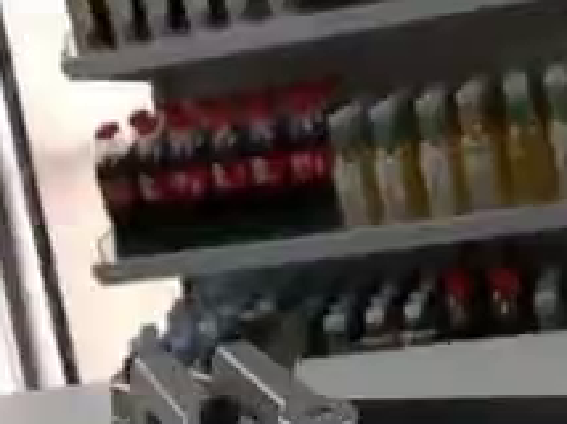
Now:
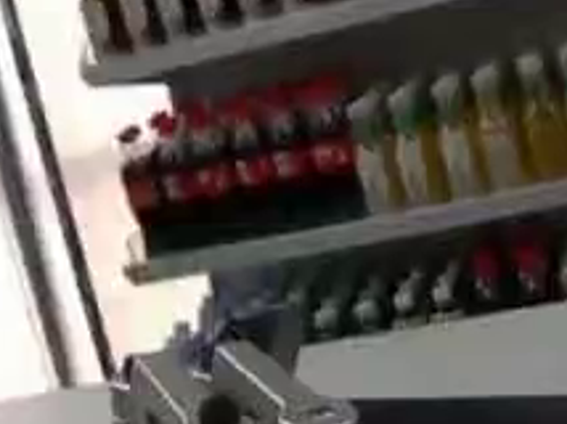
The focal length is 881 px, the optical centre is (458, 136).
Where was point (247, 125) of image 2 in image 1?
[227, 129]
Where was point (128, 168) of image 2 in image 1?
[104, 165]
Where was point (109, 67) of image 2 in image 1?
[91, 61]
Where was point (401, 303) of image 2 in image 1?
[372, 318]
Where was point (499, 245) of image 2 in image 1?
[474, 266]
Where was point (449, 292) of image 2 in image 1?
[420, 310]
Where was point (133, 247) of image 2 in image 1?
[104, 247]
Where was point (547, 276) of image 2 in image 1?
[520, 300]
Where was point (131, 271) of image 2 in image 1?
[100, 271]
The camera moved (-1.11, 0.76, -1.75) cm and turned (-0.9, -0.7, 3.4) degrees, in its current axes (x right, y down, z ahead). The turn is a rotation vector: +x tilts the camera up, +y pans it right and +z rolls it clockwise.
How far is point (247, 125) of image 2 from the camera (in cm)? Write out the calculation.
Match in image 1: (227, 129)
Lens distortion: small
Corrected for the turn = (227, 129) rotated by (0.9, 0.7, -3.4) degrees = (238, 129)
Shift in x = 238 - 247 = -9 px, too small to triangulate
Depth ≈ 150.1 cm
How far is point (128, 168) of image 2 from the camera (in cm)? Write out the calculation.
Match in image 1: (104, 165)
Lens distortion: small
Corrected for the turn = (104, 165) rotated by (0.9, 0.7, -3.4) degrees = (119, 172)
Shift in x = 119 - 128 = -9 px, too small to triangulate
Depth ≈ 154.6 cm
